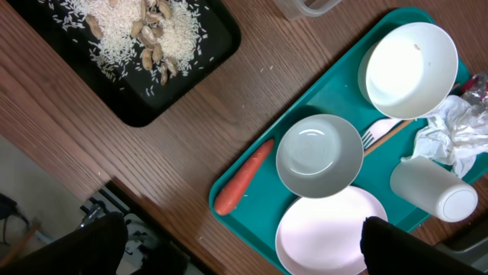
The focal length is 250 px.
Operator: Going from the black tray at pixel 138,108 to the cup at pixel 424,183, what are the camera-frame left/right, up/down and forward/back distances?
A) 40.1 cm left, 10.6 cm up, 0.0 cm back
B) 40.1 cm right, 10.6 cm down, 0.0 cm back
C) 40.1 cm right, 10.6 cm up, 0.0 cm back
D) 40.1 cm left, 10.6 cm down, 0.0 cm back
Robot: B
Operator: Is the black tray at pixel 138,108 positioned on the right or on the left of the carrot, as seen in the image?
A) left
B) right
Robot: A
